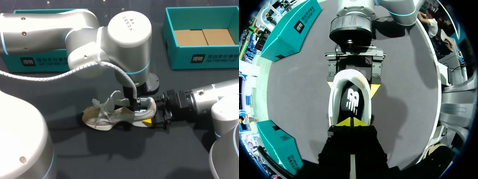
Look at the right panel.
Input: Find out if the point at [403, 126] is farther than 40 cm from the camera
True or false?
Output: False
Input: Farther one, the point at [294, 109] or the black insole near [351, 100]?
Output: The point at [294, 109]
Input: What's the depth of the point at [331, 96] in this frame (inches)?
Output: Around 5.5 in
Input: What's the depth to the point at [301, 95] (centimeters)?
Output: Around 23.9 cm
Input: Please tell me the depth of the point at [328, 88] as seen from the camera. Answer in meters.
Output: Around 0.230 m
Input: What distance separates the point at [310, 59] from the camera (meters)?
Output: Around 0.246 m
